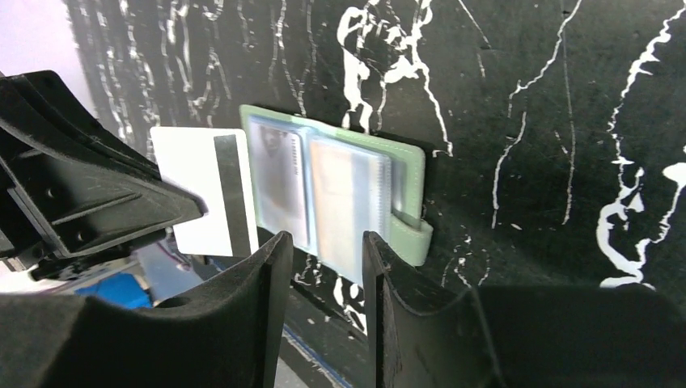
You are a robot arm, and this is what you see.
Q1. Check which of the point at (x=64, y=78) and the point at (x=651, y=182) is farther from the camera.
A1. The point at (x=64, y=78).

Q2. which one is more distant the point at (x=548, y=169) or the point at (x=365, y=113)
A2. The point at (x=365, y=113).

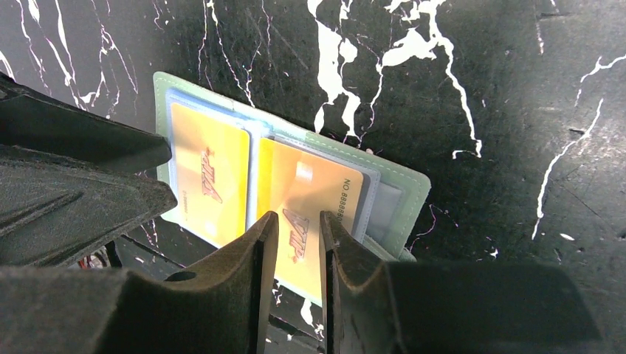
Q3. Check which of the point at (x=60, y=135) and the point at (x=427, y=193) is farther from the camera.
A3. The point at (x=60, y=135).

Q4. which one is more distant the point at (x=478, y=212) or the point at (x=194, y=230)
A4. The point at (x=194, y=230).

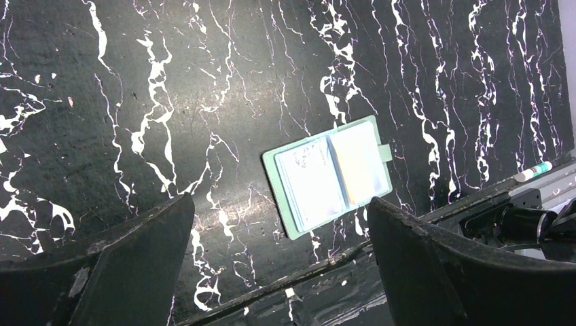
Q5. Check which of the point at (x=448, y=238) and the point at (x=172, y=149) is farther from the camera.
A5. The point at (x=172, y=149).

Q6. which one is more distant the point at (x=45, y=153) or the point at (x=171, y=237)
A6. The point at (x=45, y=153).

